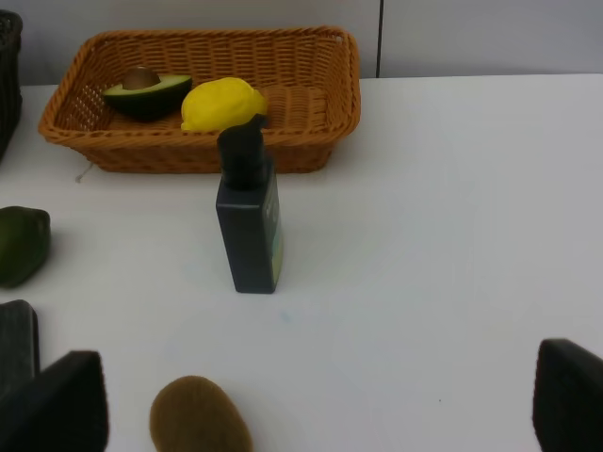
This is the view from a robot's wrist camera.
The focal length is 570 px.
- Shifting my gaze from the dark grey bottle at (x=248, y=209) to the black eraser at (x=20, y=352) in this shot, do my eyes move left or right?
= left
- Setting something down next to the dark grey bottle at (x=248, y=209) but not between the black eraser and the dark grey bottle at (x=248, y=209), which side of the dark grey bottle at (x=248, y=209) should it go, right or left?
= right
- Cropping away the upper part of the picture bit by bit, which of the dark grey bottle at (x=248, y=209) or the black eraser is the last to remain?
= the black eraser
